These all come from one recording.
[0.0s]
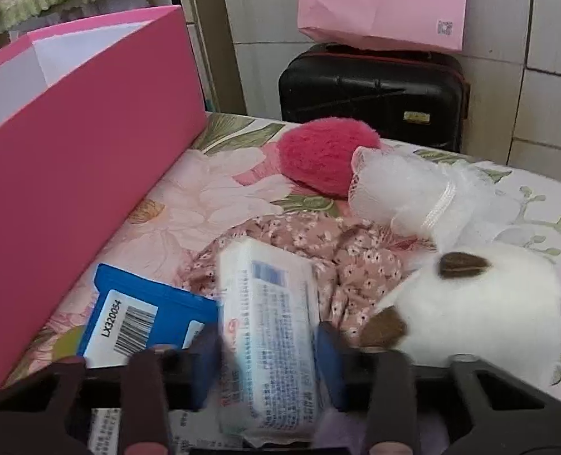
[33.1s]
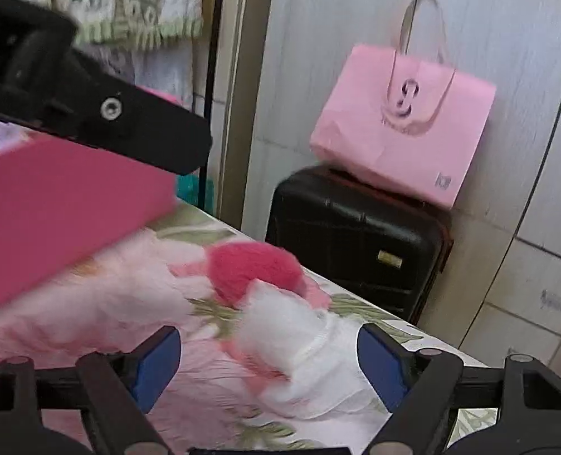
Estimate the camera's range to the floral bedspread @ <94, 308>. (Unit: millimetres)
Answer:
260mm
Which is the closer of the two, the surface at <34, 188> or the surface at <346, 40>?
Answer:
the surface at <34, 188>
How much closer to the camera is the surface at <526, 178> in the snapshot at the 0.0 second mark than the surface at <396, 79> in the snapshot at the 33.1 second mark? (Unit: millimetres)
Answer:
507mm
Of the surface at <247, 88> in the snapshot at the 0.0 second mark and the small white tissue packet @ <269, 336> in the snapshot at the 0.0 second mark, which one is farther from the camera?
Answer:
the surface at <247, 88> in the snapshot at the 0.0 second mark
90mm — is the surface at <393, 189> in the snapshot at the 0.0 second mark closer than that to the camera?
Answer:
no
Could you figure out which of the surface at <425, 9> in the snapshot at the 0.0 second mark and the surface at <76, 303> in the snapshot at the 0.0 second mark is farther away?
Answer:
the surface at <425, 9> in the snapshot at the 0.0 second mark
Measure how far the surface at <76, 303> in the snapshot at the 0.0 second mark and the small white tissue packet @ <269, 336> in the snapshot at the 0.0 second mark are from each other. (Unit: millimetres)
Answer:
151mm
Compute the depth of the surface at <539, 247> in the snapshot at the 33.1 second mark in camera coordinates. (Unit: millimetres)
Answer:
806mm
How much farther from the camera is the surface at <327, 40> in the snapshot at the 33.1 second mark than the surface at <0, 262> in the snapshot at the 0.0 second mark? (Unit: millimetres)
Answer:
710mm
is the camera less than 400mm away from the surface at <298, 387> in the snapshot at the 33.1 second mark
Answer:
yes
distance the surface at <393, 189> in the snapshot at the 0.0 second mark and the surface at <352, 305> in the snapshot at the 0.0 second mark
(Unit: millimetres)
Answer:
62mm
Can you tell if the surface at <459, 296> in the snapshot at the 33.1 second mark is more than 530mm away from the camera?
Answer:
yes
